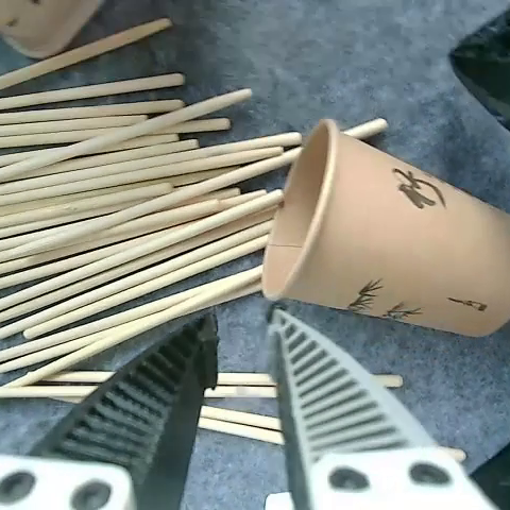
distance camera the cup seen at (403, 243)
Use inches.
6.6 inches
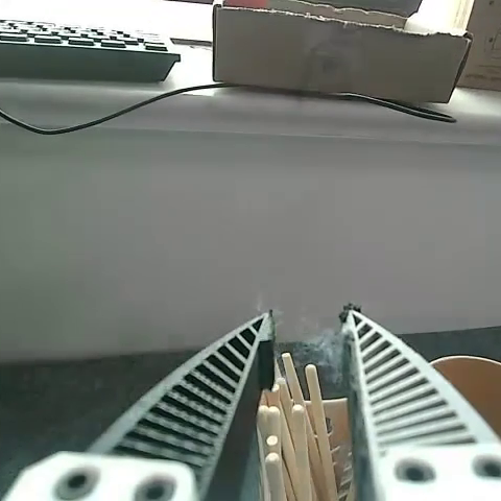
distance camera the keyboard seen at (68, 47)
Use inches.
12.1 inches
